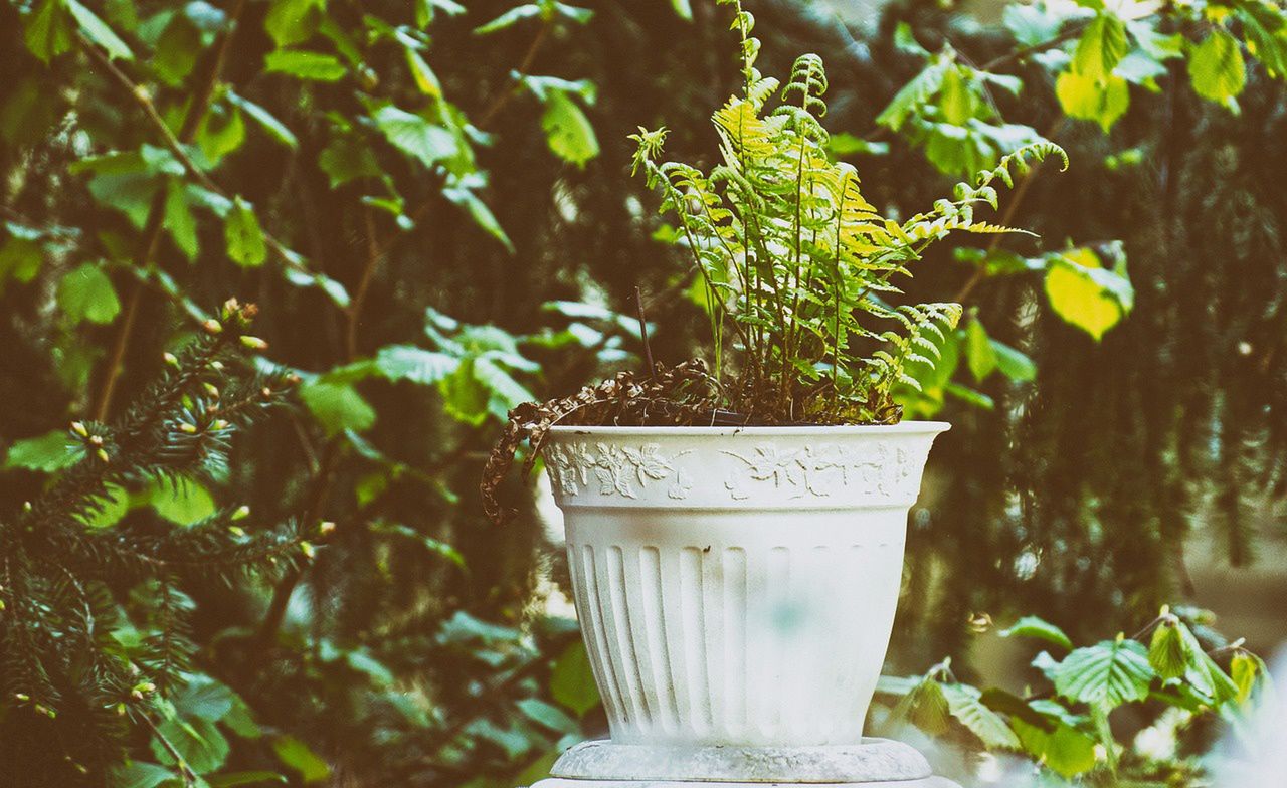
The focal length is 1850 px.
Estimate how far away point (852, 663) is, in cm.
158.6
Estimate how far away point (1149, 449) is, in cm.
258.0
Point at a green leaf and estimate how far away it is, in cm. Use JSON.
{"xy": [1104, 673], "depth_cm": 188.0}
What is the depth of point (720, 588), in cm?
155.9
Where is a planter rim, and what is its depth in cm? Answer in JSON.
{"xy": [770, 429], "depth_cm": 154.0}
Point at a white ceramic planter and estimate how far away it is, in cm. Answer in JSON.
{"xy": [738, 573], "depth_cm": 155.8}
